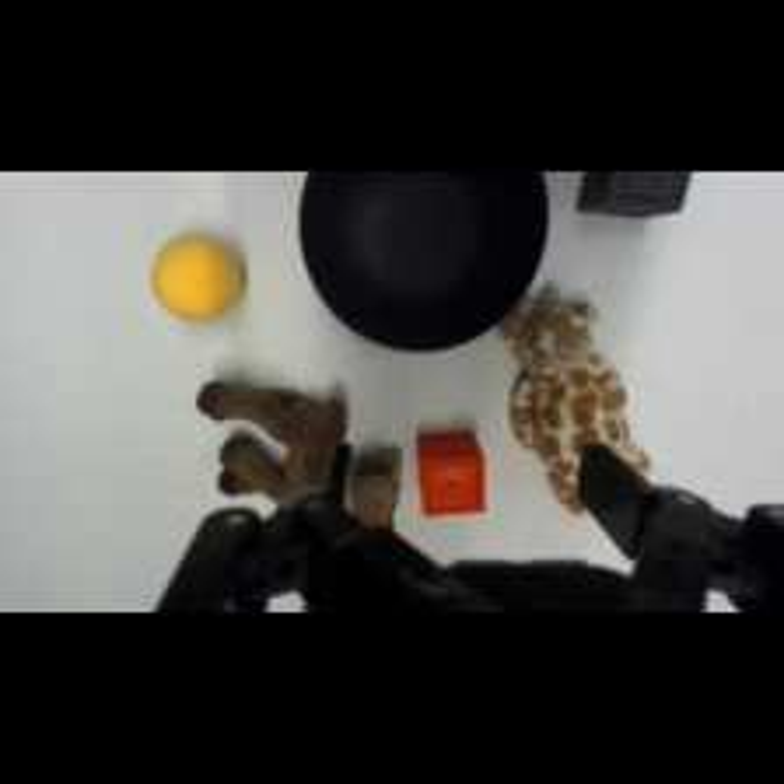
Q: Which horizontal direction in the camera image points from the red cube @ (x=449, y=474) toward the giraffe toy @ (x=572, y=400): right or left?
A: Right
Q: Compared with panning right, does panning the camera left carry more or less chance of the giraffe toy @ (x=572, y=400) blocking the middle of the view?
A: Less
